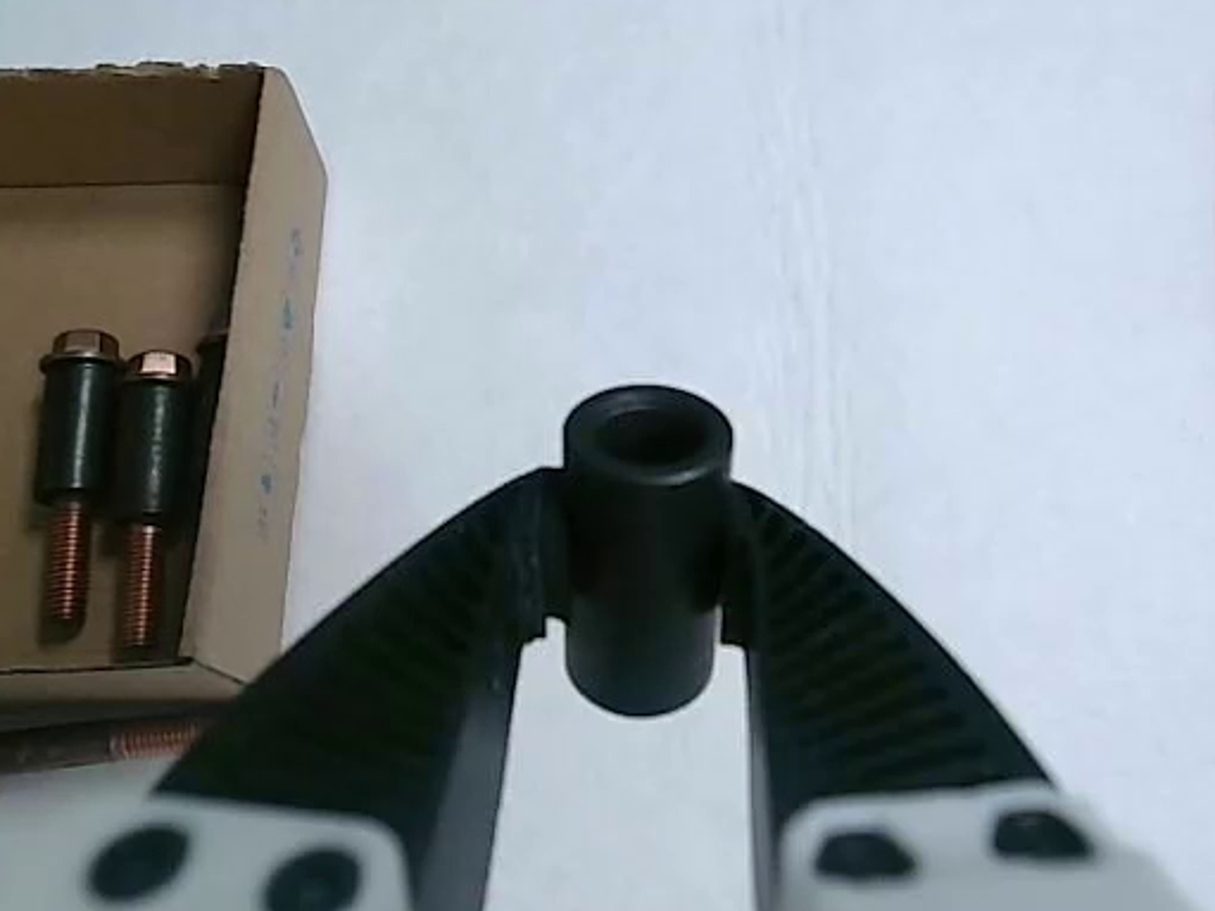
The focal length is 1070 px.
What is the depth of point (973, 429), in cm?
30.4
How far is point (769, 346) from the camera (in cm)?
31.3
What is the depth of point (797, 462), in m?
0.30
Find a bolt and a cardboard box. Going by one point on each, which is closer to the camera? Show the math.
Bolt: pixel (82, 365), depth: about 28.4 cm
Cardboard box: pixel (136, 203), depth: about 32.7 cm
Compare the depths: 28.4 < 32.7
Closer to the camera: bolt
